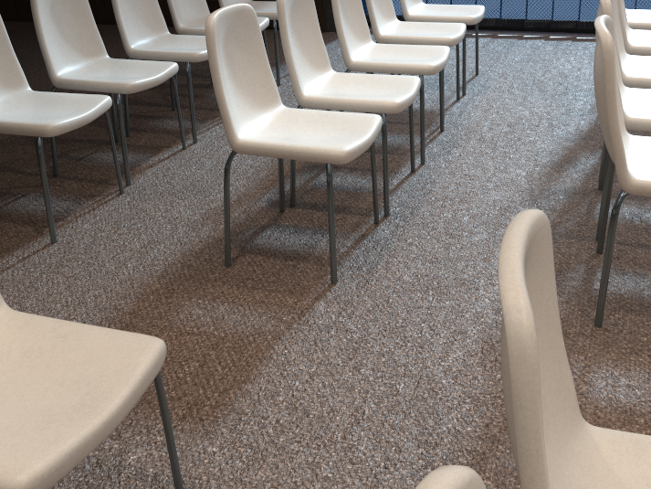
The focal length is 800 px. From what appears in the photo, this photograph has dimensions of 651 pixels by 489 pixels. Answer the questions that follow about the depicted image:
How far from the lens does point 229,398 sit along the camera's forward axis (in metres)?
2.26

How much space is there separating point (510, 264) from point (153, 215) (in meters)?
2.57

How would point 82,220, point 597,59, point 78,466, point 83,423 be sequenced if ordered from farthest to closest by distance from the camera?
point 82,220
point 597,59
point 78,466
point 83,423

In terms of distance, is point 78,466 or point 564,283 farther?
point 564,283

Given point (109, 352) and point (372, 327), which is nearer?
point (109, 352)

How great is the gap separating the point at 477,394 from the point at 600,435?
2.91 feet

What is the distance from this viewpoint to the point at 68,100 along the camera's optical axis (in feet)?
10.9

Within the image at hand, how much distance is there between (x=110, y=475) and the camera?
200 cm

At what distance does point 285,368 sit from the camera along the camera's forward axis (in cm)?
237

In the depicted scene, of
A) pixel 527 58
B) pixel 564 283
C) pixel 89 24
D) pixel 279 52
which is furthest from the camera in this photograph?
pixel 279 52

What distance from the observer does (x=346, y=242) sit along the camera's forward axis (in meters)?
3.09

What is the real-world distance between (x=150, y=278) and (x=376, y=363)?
3.12 ft

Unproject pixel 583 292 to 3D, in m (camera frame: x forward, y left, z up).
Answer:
(2.70, -0.86, -0.16)

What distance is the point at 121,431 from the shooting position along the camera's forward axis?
7.04 ft

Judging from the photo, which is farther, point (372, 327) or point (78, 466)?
point (372, 327)

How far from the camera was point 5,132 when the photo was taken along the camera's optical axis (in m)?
3.05

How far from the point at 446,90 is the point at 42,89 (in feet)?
8.82

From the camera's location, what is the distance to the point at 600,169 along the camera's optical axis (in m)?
3.51

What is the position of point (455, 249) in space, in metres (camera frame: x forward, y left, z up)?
(3.00, -0.48, -0.02)

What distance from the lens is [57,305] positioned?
273 centimetres

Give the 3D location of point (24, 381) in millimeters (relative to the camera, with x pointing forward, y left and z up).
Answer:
(1580, 581, -261)

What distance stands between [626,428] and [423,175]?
180 centimetres

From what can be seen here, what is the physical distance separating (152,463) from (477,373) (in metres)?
0.92
